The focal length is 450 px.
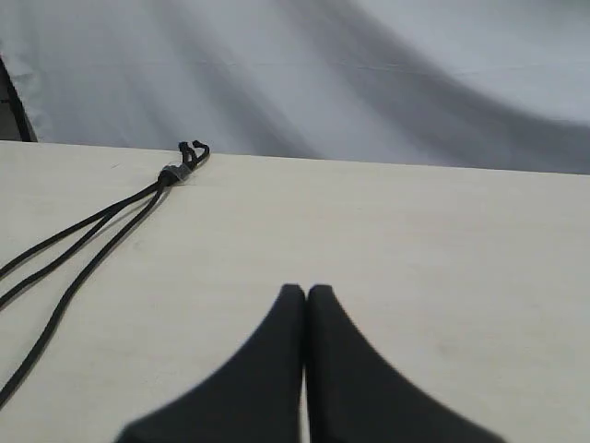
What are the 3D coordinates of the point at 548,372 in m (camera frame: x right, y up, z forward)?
(0.189, -0.126, 0.343)

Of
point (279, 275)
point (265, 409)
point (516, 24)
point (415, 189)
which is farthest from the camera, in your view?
point (516, 24)

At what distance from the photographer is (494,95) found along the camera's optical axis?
2.902 ft

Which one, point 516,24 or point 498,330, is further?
point 516,24

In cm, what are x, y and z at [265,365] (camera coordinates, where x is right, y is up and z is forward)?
(-0.5, -2.7, 7.7)

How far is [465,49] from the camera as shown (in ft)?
2.793

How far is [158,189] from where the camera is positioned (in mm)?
604

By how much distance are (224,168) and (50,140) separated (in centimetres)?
73.0

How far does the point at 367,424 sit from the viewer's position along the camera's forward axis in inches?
2.29

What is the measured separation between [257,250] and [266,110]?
1.813 ft

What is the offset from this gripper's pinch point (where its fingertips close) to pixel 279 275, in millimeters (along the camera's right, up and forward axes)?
(-16, -38, 331)

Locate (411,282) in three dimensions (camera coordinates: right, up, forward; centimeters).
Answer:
(11.2, -7.6, 43.7)

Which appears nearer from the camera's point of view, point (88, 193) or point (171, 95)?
point (88, 193)

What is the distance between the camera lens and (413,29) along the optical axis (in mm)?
848

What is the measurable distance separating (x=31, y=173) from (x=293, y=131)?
509 mm

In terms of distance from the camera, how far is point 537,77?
2.813 feet

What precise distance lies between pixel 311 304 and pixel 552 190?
59.6 cm

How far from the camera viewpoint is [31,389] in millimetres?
340

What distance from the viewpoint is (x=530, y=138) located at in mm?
912

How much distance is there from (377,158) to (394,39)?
0.802 feet

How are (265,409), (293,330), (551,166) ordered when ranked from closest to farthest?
(265,409)
(293,330)
(551,166)

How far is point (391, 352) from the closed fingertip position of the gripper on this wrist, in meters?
0.267

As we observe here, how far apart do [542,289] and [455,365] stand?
137mm

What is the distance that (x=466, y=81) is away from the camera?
0.880 metres

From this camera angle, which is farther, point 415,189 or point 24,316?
point 415,189

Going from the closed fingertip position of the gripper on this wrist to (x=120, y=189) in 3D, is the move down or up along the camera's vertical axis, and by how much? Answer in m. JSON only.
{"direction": "up", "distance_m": 0.053}

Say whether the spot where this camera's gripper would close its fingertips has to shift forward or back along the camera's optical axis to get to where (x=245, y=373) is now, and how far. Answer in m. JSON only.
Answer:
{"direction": "back", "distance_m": 0.046}
